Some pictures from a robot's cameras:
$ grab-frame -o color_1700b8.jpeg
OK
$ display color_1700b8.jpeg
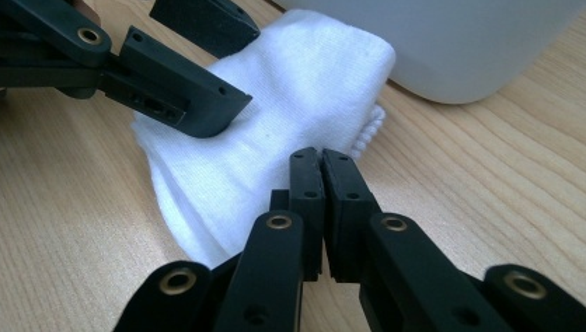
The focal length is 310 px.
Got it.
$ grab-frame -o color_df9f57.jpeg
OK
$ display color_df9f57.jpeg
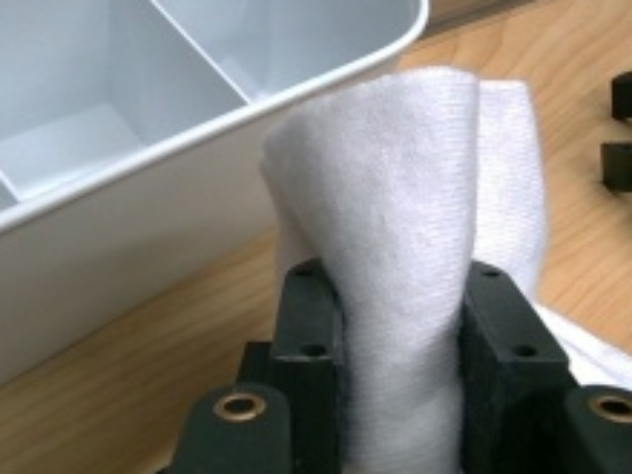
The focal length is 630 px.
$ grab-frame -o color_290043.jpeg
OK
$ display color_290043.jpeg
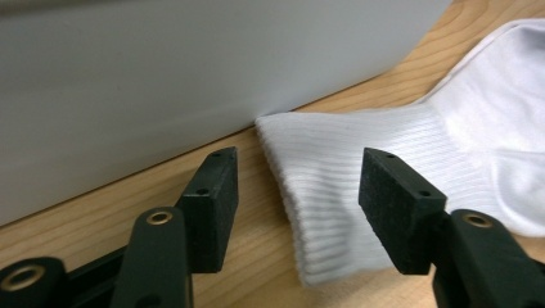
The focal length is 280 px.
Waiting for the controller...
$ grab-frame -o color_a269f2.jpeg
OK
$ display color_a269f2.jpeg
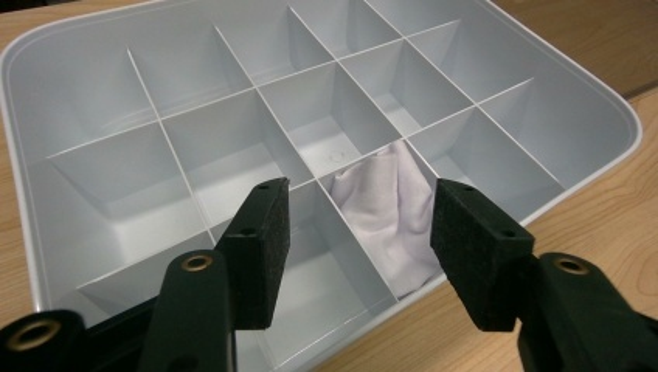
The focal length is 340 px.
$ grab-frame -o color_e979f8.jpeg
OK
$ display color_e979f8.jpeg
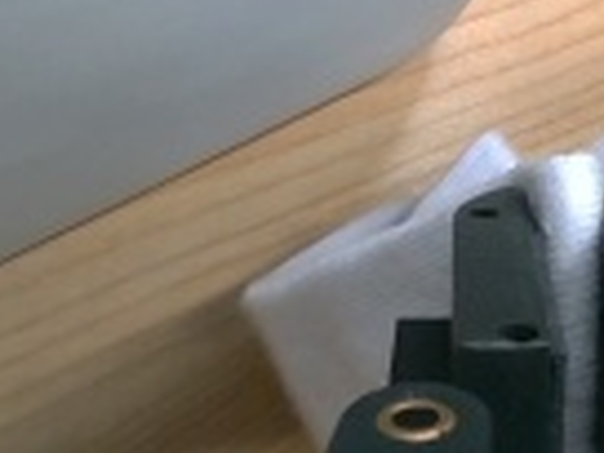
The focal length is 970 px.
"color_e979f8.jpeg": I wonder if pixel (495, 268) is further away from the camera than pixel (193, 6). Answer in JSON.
{"answer": false}
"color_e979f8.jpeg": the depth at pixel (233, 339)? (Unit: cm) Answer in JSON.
{"answer_cm": 22.5}
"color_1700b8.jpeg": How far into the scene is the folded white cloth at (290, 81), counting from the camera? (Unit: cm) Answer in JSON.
{"answer_cm": 12.0}
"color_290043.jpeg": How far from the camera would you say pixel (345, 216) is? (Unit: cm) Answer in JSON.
{"answer_cm": 16.1}
